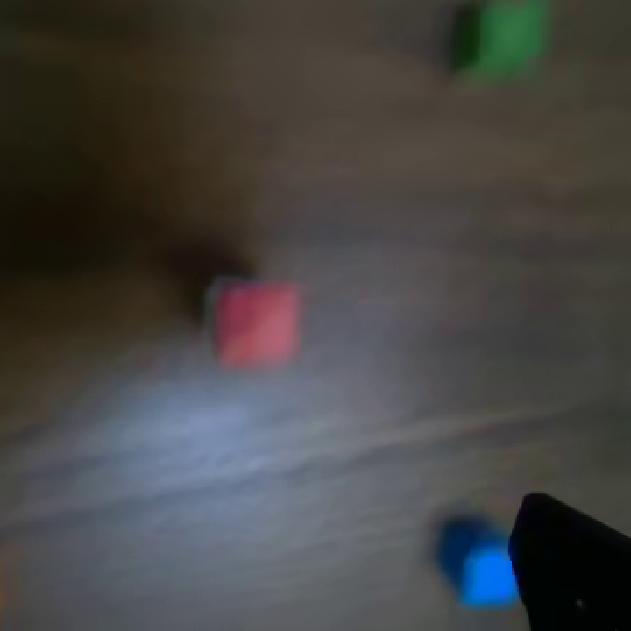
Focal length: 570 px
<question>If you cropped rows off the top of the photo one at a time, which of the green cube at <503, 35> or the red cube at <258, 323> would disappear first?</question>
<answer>The green cube.</answer>
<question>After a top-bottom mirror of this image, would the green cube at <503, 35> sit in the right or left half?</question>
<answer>Right.</answer>
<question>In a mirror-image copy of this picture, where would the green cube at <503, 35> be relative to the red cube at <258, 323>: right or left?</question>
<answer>Left.</answer>
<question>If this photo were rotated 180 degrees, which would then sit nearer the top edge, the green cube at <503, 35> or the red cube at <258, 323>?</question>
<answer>The red cube.</answer>
